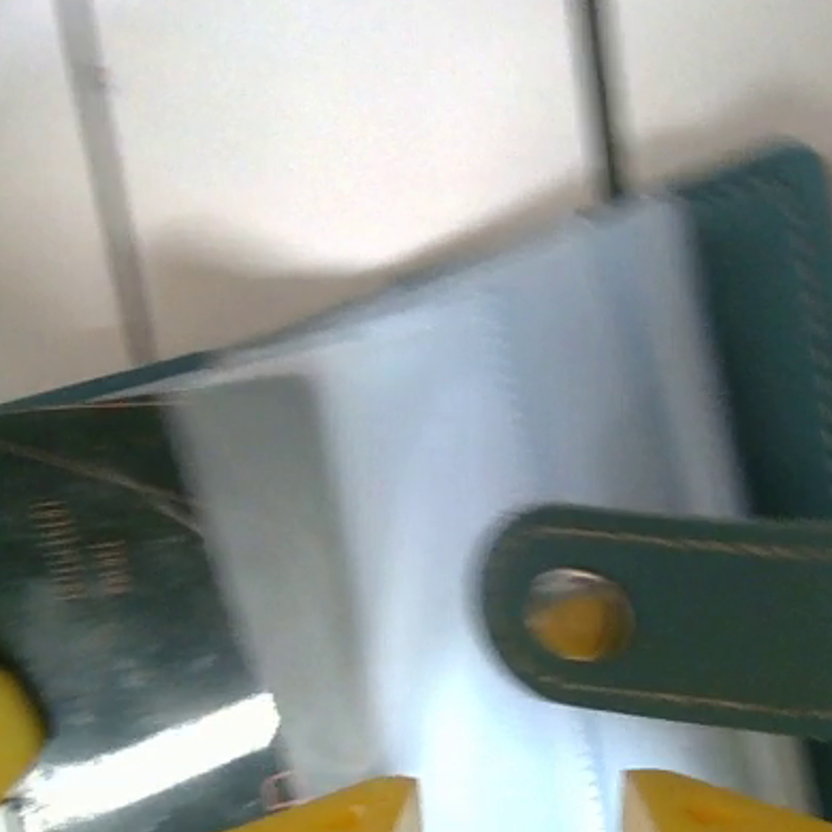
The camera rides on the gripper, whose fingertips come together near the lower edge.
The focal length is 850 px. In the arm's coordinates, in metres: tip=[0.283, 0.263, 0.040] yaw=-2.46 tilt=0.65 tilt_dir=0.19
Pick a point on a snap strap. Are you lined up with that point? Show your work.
Snap strap: at (739, 621)
Going straight down, the gripper lands at: (605, 748)
Offset right in the picture: about 0.022 m
Offset up in the picture: about 0.024 m
Picture right, in the arm's axes = (cos(yaw), sin(yaw)) = (cos(-2.46), sin(-2.46)) = (-0.777, -0.630)
Picture up, in the arm's axes = (-sin(yaw), cos(yaw)) = (0.630, -0.777)
Move = offset right * picture right + offset up * picture up = 0.022 * (-0.777, -0.630) + 0.024 * (0.630, -0.777) = (-0.002, -0.033) m
New position = tip + move = (0.283, 0.263) + (-0.002, -0.033) = (0.281, 0.230) m
Length of the move = sqrt((-0.002)^2 + (-0.033)^2) = 0.033 m
Lined up (within 0.02 m)? 0.033 >= 0.02, so no
